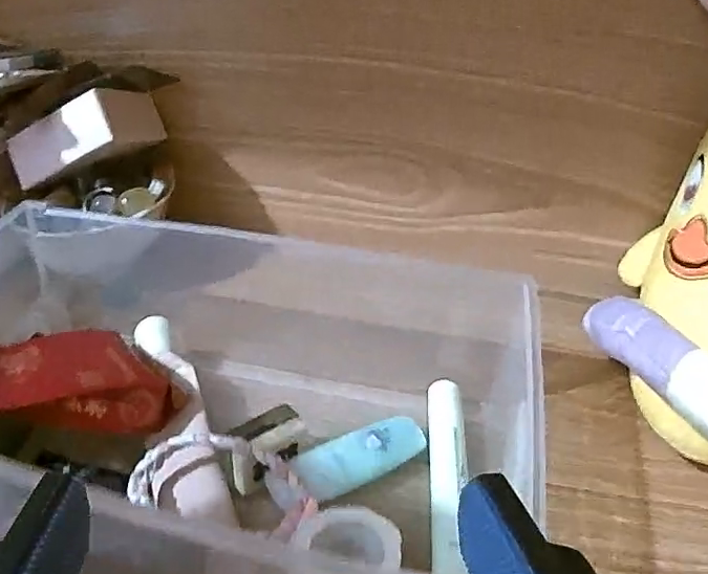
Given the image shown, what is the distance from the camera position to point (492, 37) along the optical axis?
1.095 ft

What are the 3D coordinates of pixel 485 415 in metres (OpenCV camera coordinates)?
(0.064, 0.061, 0.305)

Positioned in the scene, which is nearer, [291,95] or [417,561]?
[417,561]

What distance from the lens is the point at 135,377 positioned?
259 millimetres

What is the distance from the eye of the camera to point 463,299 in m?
0.287

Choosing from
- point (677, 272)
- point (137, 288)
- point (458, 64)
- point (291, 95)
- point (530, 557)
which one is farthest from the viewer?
point (291, 95)

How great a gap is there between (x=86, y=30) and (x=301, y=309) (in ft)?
0.800

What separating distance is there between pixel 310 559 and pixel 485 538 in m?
0.068

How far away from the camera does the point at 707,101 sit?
319 mm

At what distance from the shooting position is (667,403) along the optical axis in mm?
236

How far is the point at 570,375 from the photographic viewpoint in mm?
340

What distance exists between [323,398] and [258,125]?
0.178m

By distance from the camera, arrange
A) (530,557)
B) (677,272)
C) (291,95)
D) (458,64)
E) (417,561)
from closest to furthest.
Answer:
(530,557) < (417,561) < (677,272) < (458,64) < (291,95)

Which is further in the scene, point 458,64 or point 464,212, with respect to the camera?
point 464,212

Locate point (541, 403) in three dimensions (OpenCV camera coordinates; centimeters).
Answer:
(6.4, 3.9, 21.2)

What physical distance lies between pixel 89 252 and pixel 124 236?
0.026 meters

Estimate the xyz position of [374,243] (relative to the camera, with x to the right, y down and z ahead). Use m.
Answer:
(0.014, -0.028, 0.414)

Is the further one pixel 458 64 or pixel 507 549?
pixel 458 64

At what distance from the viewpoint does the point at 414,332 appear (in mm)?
301

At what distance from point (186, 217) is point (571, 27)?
275 millimetres

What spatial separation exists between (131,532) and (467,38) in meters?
0.297

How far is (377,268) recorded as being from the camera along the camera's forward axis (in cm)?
28.6

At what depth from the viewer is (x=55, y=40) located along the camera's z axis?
0.383m
